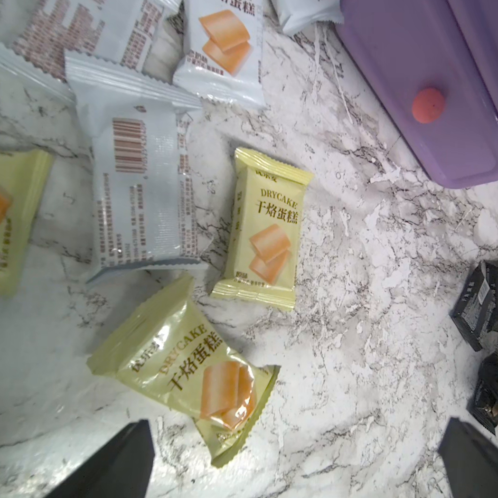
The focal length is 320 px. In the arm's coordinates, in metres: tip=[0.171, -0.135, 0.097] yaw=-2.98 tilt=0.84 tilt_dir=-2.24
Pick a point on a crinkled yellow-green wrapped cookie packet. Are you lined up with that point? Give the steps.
Crinkled yellow-green wrapped cookie packet: at (186, 375)
Going straight down, the gripper lands at: (201, 380)
Gap right in the image ≈ -0.007 m
Gap up in the image ≈ 0.003 m
Image right, in the arm's axes = (cos(yaw), sin(yaw)) = (cos(-2.98), sin(-2.98)) = (-0.987, -0.161)
Image up, in the arm's axes = (-sin(yaw), cos(yaw)) = (0.161, -0.987)
Move = gap right · image right + gap up · image up = -0.007 · (-0.987, -0.161) + 0.003 · (0.161, -0.987) = (0.007, -0.002) m
Target = tip + move = (0.171, -0.135) + (0.007, -0.002) = (0.178, -0.137) m
Distance to move = √(0.007² + (-0.002)²) = 0.007 m
Lined up (within 0.02 m)? 0.007 < 0.02, so yes
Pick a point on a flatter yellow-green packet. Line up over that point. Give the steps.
Flatter yellow-green packet: at (264, 229)
Going straight down, the gripper lands at: (201, 380)
Gap right in the image ≈ 0.040 m
Gap up in the image ≈ 0.071 m
Image right, in the arm's axes = (cos(yaw), sin(yaw)) = (cos(-2.98), sin(-2.98)) = (-0.987, -0.161)
Image up, in the arm's axes = (-sin(yaw), cos(yaw)) = (0.161, -0.987)
Move = gap right · image right + gap up · image up = 0.040 · (-0.987, -0.161) + 0.071 · (0.161, -0.987) = (-0.028, -0.077) m
Target = tip + move = (0.171, -0.135) + (-0.028, -0.077) = (0.143, -0.212) m
Distance to move = √((-0.028)² + (-0.077)²) = 0.082 m
Lined up before the move (within 0.02 m)? 0.082 ≥ 0.02, so no
